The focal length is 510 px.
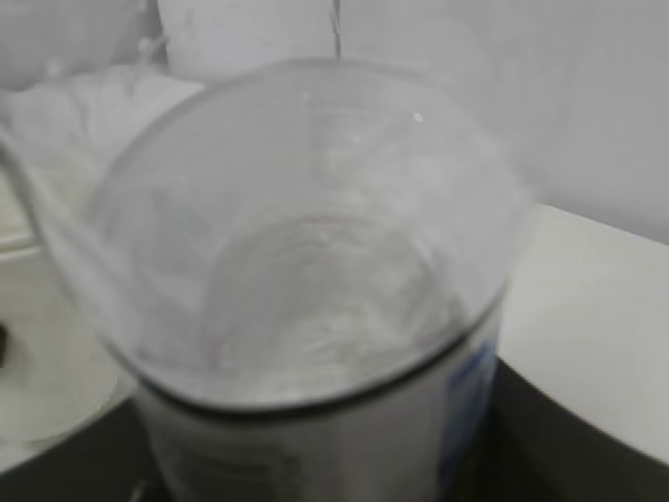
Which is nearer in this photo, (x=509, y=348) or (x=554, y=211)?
(x=509, y=348)

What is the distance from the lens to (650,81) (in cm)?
35.0

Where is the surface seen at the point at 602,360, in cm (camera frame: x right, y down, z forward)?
(13.2, 6.4, 25.7)

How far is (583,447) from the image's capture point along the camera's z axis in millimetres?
66

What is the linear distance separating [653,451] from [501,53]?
30.5 cm

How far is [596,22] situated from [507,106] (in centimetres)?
8.8

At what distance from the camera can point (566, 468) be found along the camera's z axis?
0.061 metres

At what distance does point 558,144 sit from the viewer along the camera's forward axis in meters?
0.412

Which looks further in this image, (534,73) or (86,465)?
(534,73)

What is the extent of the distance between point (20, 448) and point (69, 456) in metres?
0.193

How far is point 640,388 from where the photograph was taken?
240 millimetres

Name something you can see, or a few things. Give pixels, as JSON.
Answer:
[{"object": "clear bottle", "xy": [315, 272]}]

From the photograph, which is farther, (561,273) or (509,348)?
(561,273)

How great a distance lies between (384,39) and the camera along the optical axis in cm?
47.6

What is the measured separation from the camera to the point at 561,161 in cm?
41.6

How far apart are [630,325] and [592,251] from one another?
2.96 inches

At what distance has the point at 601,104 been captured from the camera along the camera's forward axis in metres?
0.377

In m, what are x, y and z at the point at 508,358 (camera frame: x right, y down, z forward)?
(0.087, 0.064, 0.261)
